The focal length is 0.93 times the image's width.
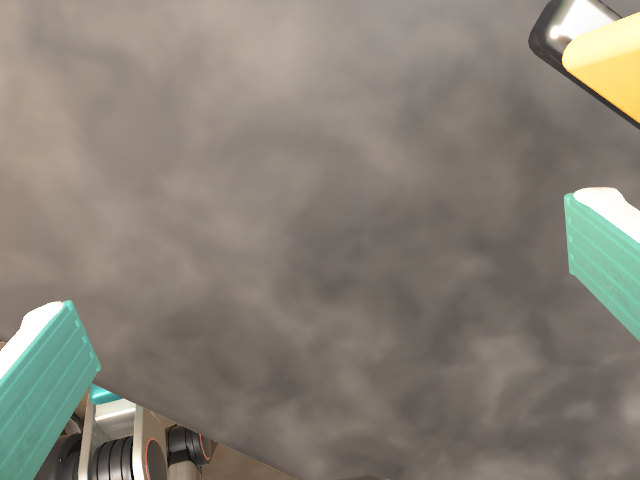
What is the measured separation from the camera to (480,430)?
28.3 cm

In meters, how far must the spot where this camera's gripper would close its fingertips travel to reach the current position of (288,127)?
0.078

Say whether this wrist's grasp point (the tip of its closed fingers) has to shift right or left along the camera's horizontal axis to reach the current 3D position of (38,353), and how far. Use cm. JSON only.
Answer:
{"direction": "left", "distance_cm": 7.1}

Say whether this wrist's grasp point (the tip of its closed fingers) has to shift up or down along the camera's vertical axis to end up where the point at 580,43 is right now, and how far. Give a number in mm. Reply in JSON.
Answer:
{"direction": "up", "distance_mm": 61}

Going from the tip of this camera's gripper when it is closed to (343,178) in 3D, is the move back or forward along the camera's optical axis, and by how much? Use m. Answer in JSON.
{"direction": "forward", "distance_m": 0.061}

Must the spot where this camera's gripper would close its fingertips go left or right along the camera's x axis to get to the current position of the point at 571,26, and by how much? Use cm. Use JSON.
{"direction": "right", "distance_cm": 6.5}

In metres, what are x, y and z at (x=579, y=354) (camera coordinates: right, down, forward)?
(0.116, 0.051, 0.267)

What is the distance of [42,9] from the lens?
0.209 metres

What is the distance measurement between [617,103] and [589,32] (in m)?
0.021

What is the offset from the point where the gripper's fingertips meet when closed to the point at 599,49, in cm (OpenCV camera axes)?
(6.5, -5.7, -3.4)

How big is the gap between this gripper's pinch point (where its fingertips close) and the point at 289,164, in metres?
0.074

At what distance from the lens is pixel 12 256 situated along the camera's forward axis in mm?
245

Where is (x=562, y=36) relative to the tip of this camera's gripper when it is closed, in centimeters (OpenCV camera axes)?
(6.3, -6.6, -1.7)

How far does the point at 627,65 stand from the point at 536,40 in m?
0.032

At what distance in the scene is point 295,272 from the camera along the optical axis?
24.9 cm

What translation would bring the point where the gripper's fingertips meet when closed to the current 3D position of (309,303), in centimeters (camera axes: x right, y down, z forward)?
(-0.4, 1.4, 8.3)

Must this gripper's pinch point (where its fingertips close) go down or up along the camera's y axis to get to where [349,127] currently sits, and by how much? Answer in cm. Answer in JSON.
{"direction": "up", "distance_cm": 5.6}

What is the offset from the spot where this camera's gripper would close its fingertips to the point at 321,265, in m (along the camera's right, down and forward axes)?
(0.001, -0.003, 0.076)

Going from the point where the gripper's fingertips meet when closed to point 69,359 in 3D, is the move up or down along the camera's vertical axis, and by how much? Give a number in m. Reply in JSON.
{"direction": "down", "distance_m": 0.020}
